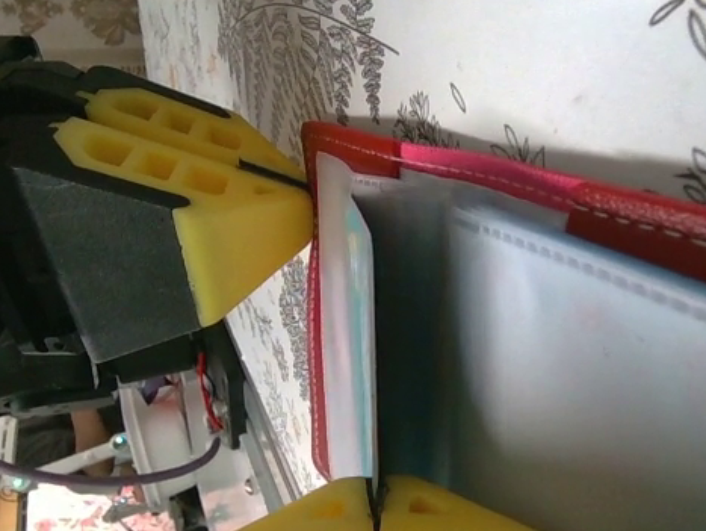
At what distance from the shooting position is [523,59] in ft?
0.252

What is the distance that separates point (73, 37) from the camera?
0.591 meters

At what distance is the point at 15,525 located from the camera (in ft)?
13.634

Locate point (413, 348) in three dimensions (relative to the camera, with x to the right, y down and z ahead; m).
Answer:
(0.011, 0.015, 0.107)

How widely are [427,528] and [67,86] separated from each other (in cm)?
13.9

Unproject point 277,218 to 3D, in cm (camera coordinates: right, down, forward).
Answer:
(-1.9, -1.2, 14.8)

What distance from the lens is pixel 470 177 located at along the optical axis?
88mm

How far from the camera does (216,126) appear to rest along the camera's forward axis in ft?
0.539

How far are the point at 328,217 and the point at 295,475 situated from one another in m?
0.151

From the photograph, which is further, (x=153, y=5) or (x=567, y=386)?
(x=153, y=5)

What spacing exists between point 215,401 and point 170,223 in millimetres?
283

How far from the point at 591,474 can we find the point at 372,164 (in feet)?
0.228

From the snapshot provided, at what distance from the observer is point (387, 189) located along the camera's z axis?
0.109 meters

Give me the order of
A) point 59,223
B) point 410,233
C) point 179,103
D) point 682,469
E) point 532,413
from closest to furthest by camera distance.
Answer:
point 682,469 < point 532,413 < point 410,233 < point 59,223 < point 179,103

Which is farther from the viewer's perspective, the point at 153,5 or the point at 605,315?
the point at 153,5

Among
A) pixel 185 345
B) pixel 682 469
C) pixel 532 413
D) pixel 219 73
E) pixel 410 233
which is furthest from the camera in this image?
pixel 185 345

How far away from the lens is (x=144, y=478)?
38.0 centimetres

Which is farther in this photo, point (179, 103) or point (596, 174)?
point (179, 103)

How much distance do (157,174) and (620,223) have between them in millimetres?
111

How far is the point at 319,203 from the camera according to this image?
148 millimetres

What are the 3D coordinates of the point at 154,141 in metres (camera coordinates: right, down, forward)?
(-0.051, -0.032, 0.153)

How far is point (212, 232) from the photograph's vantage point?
0.444ft

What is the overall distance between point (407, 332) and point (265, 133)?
11.7 cm
